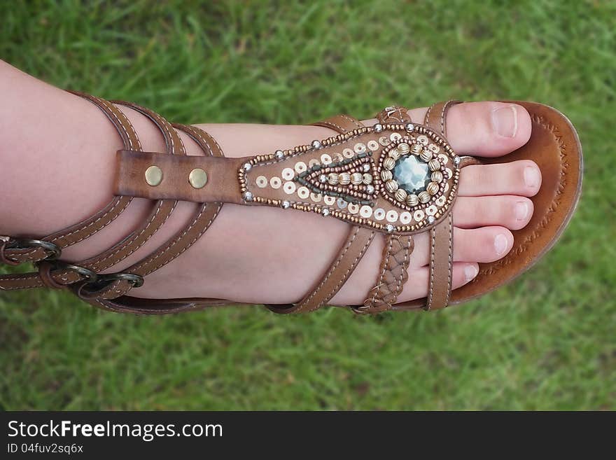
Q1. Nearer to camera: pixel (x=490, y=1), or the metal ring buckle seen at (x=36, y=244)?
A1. metal ring buckle seen at (x=36, y=244)

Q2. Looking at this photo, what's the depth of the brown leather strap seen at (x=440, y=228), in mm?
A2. 440

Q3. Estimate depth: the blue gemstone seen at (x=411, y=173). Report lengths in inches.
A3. 16.8

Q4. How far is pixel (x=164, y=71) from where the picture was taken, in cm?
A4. 55.5

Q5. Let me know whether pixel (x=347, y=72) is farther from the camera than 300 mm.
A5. yes

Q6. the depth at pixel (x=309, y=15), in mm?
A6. 565

